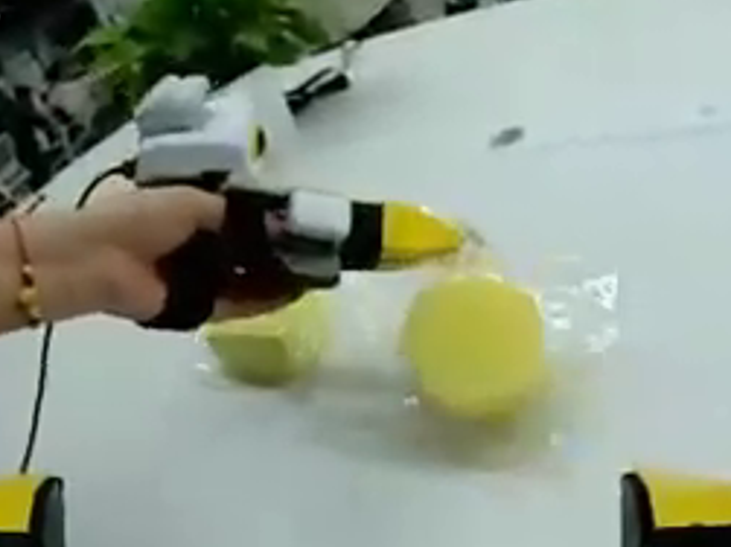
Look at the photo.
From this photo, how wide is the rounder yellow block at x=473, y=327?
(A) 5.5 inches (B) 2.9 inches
(B)
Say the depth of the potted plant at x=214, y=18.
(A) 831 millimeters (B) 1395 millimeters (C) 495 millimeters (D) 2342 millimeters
(A)
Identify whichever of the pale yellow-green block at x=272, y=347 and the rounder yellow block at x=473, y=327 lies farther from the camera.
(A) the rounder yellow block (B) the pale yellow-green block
(B)
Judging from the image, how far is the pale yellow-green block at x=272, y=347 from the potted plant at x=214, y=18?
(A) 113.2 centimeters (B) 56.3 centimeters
(B)
